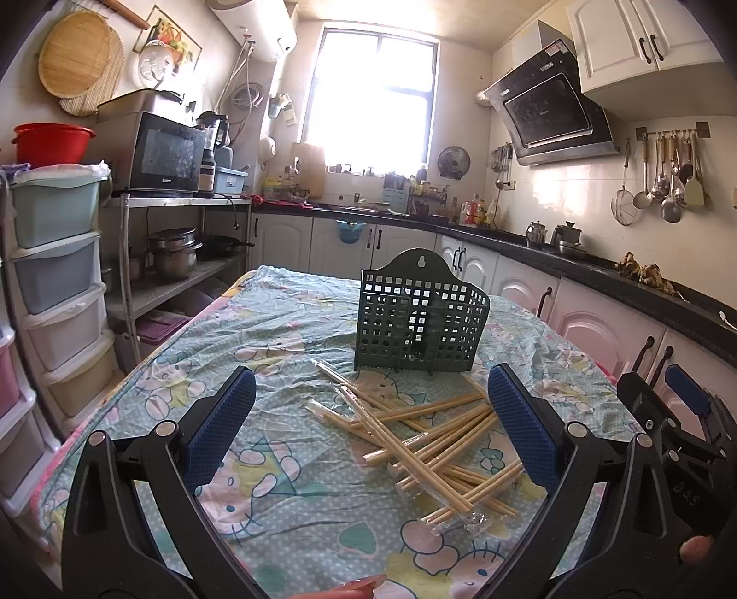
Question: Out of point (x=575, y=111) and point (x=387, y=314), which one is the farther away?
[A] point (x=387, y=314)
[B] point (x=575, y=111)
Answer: B

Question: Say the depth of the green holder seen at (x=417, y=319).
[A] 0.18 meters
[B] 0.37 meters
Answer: B

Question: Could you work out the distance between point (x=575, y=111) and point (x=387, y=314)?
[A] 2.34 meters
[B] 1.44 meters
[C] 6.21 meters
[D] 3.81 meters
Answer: B

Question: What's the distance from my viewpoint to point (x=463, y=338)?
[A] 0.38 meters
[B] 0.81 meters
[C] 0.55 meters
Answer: A

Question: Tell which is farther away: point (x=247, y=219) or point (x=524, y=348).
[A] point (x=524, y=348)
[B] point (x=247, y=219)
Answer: B

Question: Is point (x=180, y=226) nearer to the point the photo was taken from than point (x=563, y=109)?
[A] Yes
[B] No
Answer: B

